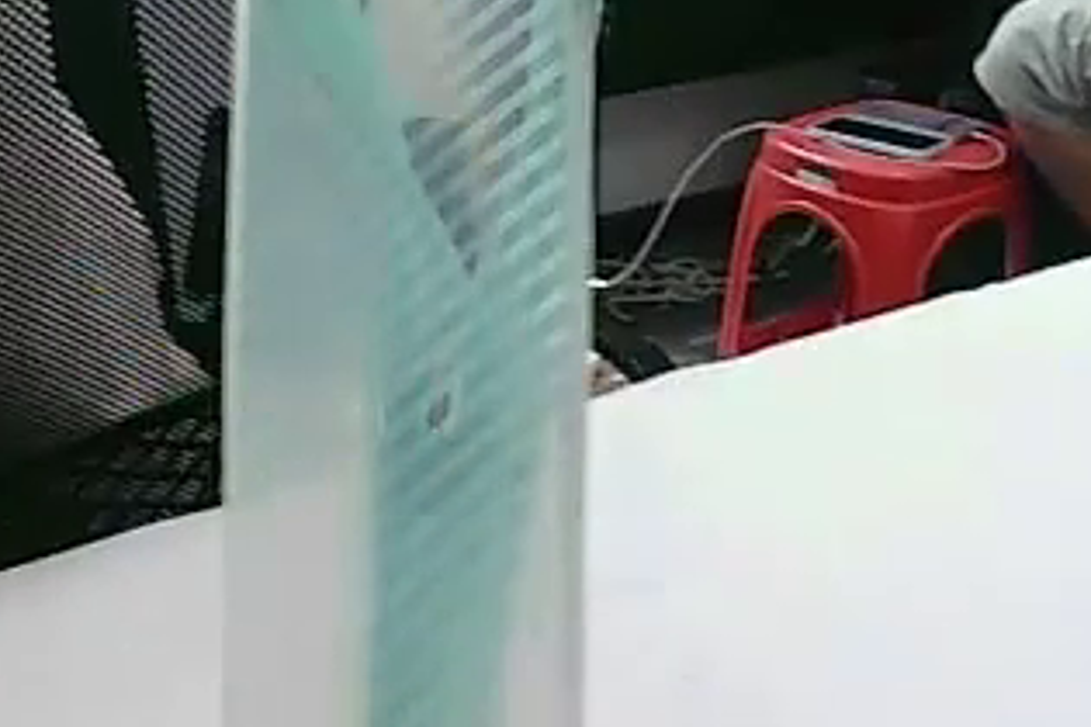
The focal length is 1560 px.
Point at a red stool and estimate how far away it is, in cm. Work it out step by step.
Position in the image: (874, 171)
Edges: (731, 246), (1021, 163)
Apparent size = sqrt((1021 - 731)^2 + (246 - 163)^2) = 302 px
Physical size: about 36.0 cm
Distance from the camera = focal length * physical size / apparent size = 1560 * 36.0 / 302 = 186.0 cm
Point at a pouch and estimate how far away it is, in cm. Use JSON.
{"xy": [410, 607], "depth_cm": 13.4}
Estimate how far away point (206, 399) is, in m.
0.737
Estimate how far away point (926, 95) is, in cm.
192.4
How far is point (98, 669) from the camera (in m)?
0.485
